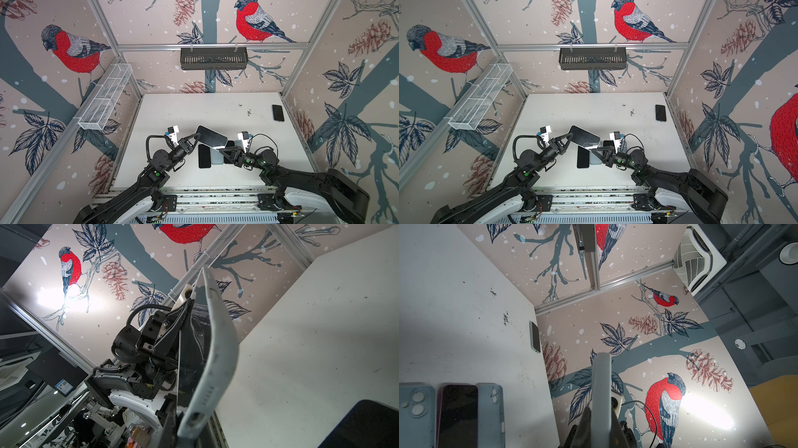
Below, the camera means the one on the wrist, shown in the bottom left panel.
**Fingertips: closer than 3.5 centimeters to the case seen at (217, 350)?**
Nope.

